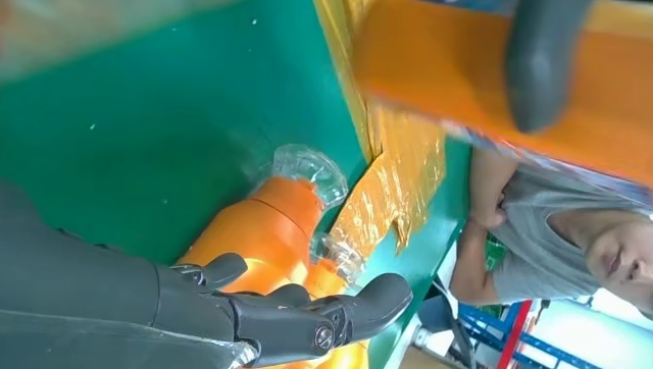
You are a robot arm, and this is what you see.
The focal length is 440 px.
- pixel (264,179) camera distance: 0.346 m
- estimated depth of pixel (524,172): 0.861 m
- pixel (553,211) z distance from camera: 0.843 m
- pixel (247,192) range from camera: 0.335 m
